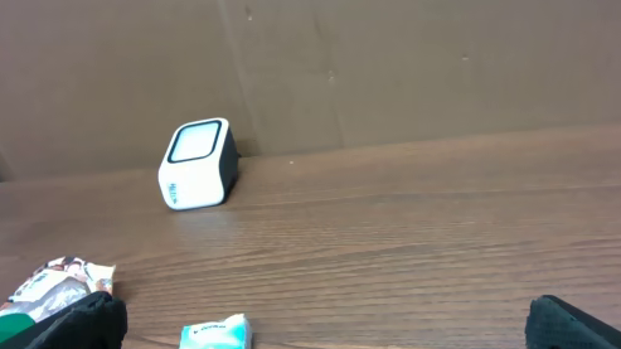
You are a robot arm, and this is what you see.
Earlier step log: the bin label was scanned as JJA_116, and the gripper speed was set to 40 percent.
Is the spot at pixel (53, 190) farther from the camera than the spot at pixel (353, 66), or is it the other way around?
Answer: spot at pixel (53, 190)
what's the real distance the spot at pixel (404, 330) to the plain cardboard wall at (438, 29)
(Unit: inches) A rough figure will do. Number only.
Answer: 15
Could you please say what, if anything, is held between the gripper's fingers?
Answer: Nothing appears to be held between the gripper's fingers.
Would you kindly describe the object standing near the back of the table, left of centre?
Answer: It is a small white box-shaped object with rounded edges, a dark side and a dark-outlined pale square on its face.
i need the depth for the plain cardboard wall at (438, 29)
(Unit: inches) A rough figure will do. Number only.
Answer: 21
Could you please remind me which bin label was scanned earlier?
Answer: JJA_116
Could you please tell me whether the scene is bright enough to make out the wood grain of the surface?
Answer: Yes, the lighting is even enough that the wood grain is clearly visible.
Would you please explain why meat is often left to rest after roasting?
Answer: Resting lets the juices redistribute so that the meat stays moist when it is sliced.
Which one is more distant from the lens: the spot at pixel (467, 160) or the spot at pixel (588, 328)?
Answer: spot at pixel (467, 160)
